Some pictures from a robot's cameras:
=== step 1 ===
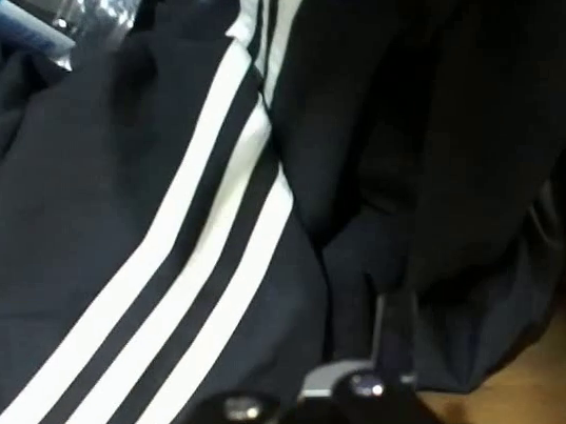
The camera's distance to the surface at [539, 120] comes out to 0.286 meters.
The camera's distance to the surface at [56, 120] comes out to 0.299 meters.
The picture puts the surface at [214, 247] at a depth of 0.311 meters.
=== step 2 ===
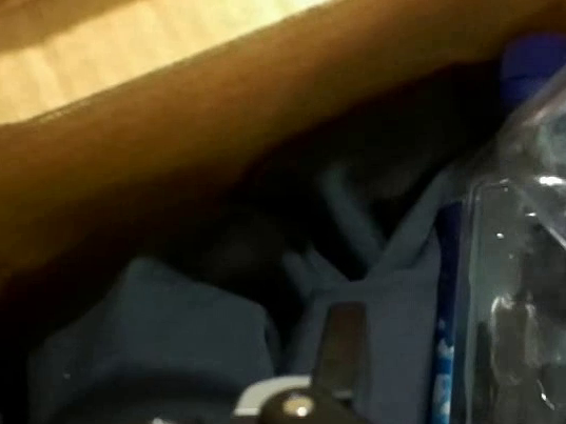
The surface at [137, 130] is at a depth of 0.236 meters.
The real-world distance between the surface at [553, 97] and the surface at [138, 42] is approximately 0.095 meters.
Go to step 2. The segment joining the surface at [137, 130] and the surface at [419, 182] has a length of 0.082 meters.
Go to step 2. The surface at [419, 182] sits 0.232 meters from the camera.
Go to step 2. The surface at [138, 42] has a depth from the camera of 0.185 meters.
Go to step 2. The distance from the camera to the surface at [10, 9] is 0.192 meters.
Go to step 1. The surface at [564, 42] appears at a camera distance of 0.279 meters.
